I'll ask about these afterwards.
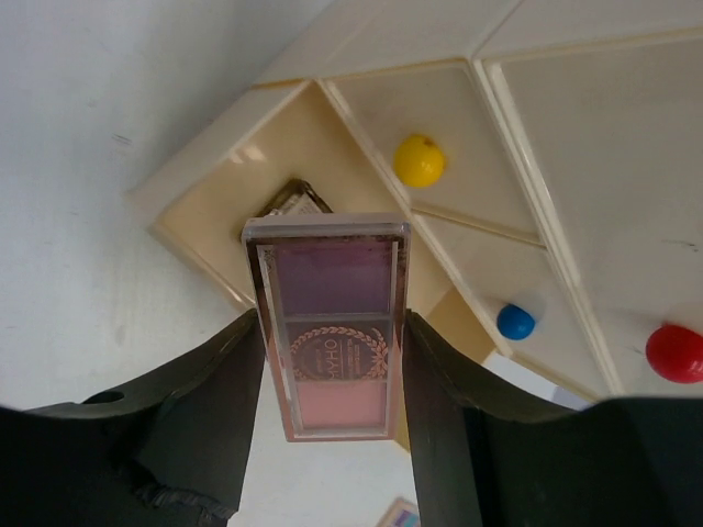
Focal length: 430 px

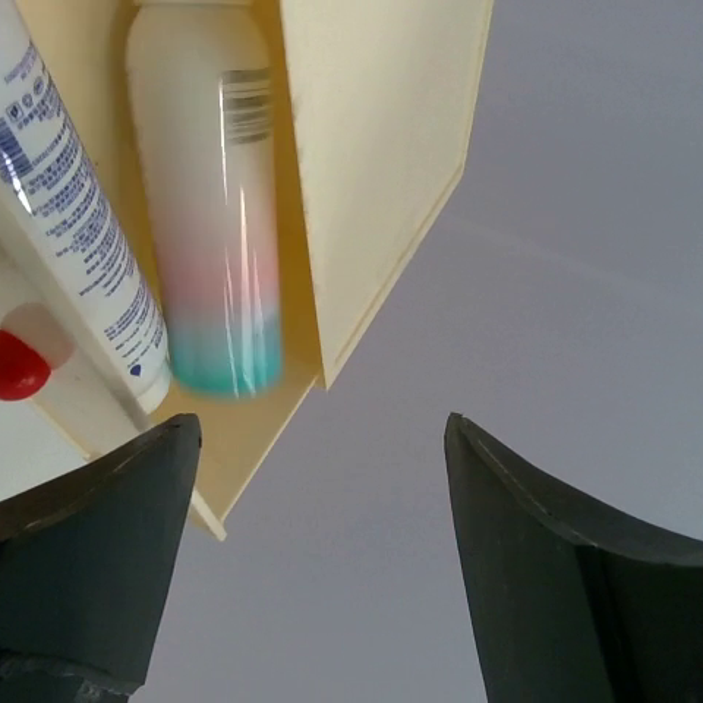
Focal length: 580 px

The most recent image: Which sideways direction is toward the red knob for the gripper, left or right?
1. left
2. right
1. left
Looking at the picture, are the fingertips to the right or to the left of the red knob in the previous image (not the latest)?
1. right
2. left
2. left
